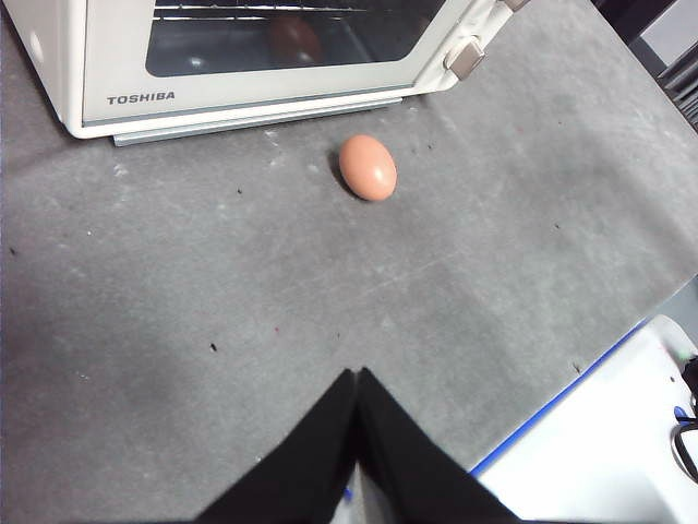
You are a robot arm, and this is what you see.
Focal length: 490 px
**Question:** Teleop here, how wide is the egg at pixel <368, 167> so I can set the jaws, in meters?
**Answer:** 0.048 meters

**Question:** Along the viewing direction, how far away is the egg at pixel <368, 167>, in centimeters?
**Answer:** 40.3 centimeters

